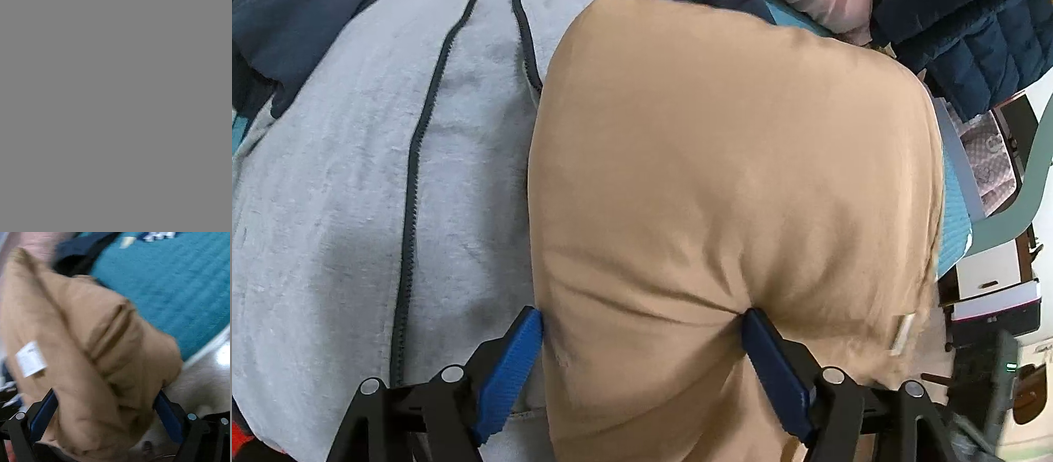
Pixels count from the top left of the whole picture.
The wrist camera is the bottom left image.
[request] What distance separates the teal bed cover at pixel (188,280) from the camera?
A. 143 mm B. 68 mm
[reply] A.
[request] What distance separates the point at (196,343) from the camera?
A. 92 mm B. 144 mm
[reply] B.
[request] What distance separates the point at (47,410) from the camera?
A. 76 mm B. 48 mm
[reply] A.
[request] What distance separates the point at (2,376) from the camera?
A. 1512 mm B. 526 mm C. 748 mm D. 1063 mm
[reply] B.
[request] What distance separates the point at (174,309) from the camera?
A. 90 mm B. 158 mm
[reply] B.
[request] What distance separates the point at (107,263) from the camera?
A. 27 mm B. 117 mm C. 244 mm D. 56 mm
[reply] C.
